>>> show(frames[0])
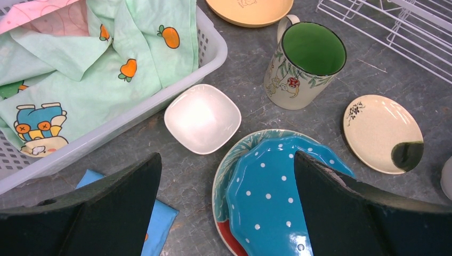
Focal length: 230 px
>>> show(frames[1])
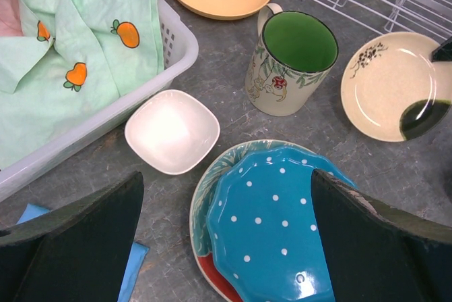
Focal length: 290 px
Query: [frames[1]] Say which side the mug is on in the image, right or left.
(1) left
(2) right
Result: 2
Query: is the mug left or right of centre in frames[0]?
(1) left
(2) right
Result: 2
